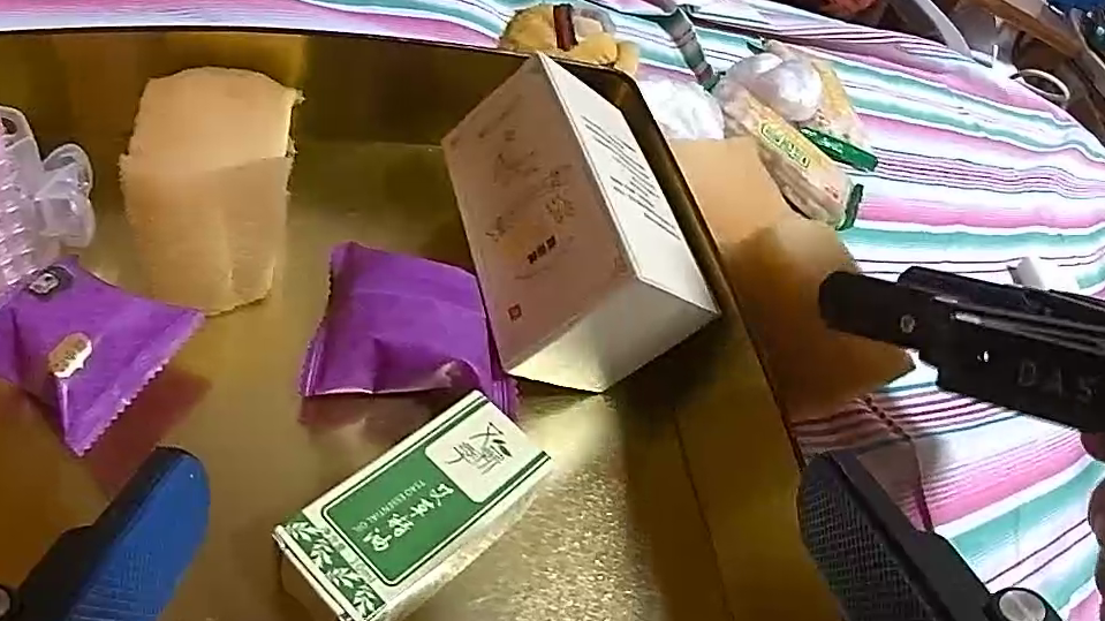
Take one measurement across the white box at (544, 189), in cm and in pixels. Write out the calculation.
Actual size: about 10.5 cm
Edge pixels: (498, 89), (629, 374)
Apparent size = sqrt((629 - 498)^2 + (374 - 89)^2) = 314 px
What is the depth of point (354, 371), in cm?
20.2
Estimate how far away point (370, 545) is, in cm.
15.0
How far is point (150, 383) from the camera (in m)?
0.20
